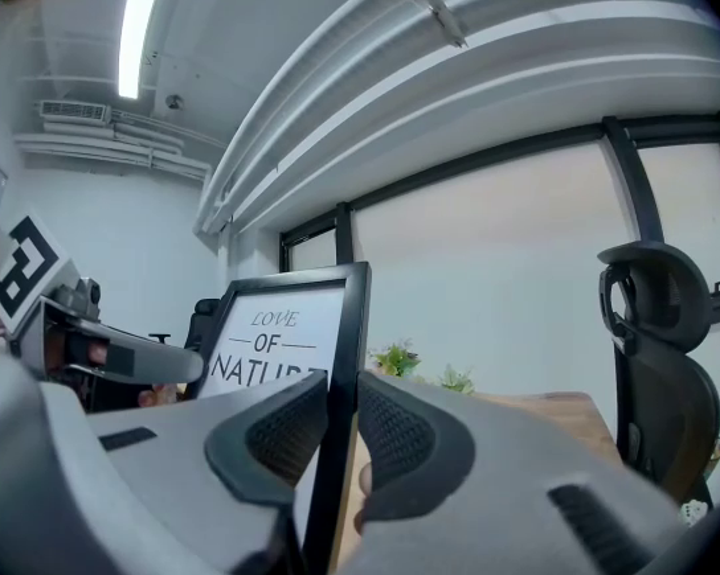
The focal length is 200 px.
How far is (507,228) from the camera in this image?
2.651 ft

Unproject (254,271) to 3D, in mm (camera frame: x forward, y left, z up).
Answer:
(1766, 1015, 146)

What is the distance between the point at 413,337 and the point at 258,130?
1.43 m

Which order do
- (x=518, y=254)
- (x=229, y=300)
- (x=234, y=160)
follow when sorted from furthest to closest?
(x=234, y=160) → (x=518, y=254) → (x=229, y=300)

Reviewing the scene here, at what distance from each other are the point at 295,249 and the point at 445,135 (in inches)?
61.80

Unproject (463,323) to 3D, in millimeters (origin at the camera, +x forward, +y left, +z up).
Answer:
(951, -524, -184)

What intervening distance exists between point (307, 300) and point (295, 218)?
1676 mm

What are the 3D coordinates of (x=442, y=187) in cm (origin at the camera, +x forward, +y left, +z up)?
(99.5, -46.8, 55.2)

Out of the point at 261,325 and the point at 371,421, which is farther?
the point at 261,325

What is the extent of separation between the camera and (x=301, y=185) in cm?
130.8

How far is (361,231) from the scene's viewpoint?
1366mm

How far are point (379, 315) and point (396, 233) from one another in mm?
530

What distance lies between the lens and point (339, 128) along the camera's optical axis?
0.90 m

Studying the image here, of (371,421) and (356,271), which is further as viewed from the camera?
(356,271)

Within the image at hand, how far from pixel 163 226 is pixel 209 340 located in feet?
9.09

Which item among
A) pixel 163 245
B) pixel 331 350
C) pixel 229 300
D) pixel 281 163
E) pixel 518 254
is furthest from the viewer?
pixel 163 245

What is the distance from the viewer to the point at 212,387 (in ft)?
0.41

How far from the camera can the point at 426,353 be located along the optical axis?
107.5 centimetres

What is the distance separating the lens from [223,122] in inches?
61.76

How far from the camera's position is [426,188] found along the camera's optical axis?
3.457ft

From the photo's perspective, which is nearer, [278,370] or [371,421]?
[371,421]

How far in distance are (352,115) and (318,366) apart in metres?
1.15

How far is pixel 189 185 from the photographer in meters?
1.87
